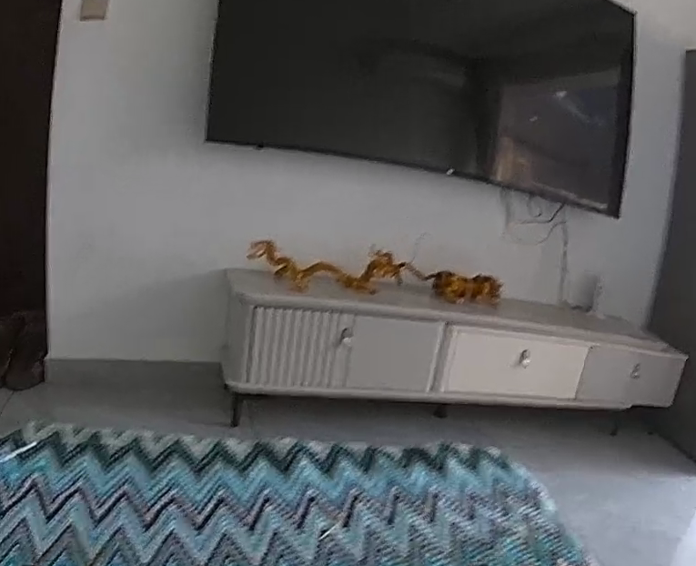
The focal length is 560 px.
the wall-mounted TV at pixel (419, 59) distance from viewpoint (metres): 1.73
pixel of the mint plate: Not in this picture
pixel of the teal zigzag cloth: (174, 533)
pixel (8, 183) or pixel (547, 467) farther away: pixel (8, 183)
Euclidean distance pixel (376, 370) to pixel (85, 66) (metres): 1.31
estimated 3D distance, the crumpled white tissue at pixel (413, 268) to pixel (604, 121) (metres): Not visible
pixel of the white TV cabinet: (446, 350)
